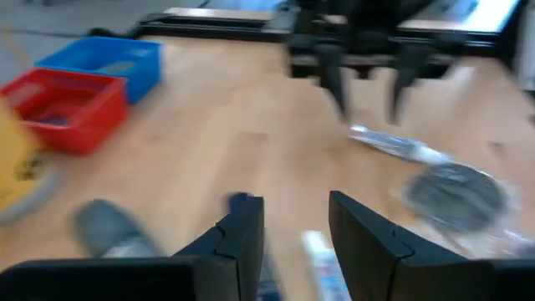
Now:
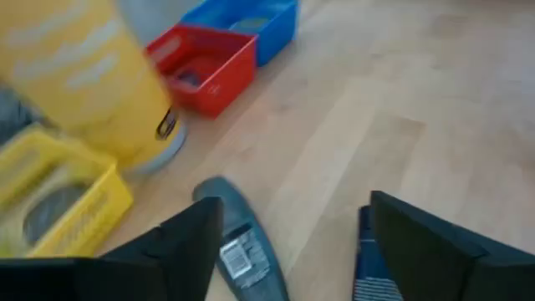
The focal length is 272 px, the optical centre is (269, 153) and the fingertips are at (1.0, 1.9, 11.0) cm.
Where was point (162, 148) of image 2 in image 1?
[32, 188]
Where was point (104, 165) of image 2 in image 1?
out of view
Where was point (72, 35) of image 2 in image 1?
out of view
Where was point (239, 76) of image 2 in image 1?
[110, 115]
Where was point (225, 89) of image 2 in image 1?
[96, 127]
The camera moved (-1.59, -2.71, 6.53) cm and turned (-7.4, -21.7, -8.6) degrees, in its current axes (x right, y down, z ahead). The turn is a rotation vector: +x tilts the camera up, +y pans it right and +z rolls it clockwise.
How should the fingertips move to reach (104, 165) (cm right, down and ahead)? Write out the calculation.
Match in image 1: out of view, so can't triangulate
Estimated depth ≈ 23.6 cm
Right of the camera ≈ -14.5 cm
Down from the camera ≈ 1.0 cm
Offset = (right, down, depth) - fingertips = (-14.5, 1.0, 23.6) - (1.0, 1.9, 11.0) = (-15.5, -0.9, 12.6) cm
Is that point where the fingertips would close? no
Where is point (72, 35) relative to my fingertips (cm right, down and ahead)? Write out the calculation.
Match in image 1: out of view, so can't triangulate
Estimated depth ≈ 18.7 cm
Right of the camera ≈ -13.8 cm
Down from the camera ≈ -8.3 cm
Offset = (right, down, depth) - fingertips = (-13.8, -8.3, 18.7) - (1.0, 1.9, 11.0) = (-14.8, -10.2, 7.7) cm
Is that point where the fingertips would close? no
